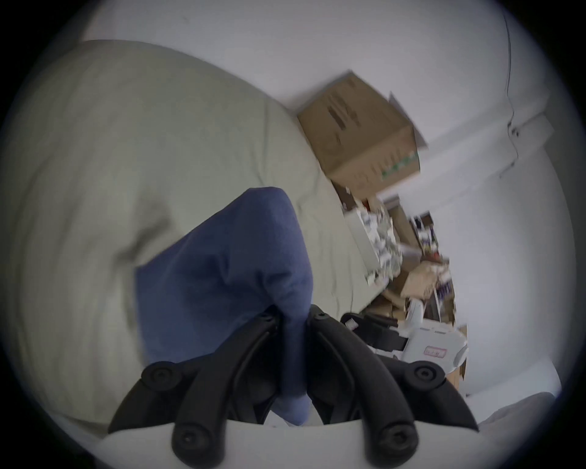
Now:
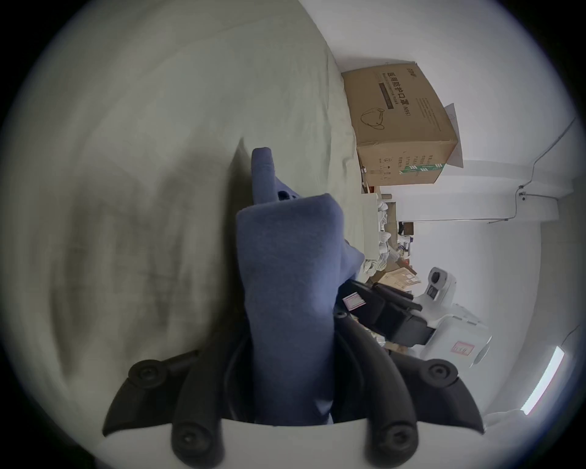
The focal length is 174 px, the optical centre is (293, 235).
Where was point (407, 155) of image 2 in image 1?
[376, 161]
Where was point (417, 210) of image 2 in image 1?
[426, 199]
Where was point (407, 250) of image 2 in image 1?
[434, 241]
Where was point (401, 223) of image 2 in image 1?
[417, 218]
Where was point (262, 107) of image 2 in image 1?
[192, 221]
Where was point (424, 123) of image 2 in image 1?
[376, 124]
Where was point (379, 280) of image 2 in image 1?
[406, 285]
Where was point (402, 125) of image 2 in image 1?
[357, 137]
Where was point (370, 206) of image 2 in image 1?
[355, 224]
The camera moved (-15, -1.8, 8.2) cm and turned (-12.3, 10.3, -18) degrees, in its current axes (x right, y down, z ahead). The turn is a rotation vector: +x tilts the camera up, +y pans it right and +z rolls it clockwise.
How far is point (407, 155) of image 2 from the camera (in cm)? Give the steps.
In image 1: (376, 161)
Lens distortion: too large to triangulate
Depth by eye ~ 66.3 cm
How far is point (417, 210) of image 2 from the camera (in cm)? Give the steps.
In image 1: (426, 199)
Lens distortion: too large to triangulate
Depth by eye ~ 241.2 cm
